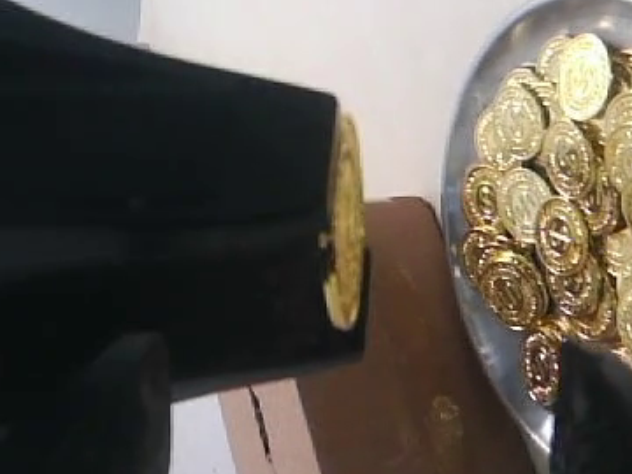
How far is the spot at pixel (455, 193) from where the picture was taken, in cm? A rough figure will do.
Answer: 43 cm
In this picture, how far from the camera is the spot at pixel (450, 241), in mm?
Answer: 441 mm
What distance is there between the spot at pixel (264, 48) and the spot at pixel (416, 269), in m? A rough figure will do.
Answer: 0.30 m
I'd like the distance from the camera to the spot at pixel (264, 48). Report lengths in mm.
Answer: 685 mm
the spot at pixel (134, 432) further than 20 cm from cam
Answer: nope
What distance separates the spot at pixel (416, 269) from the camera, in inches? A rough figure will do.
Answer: 18 in
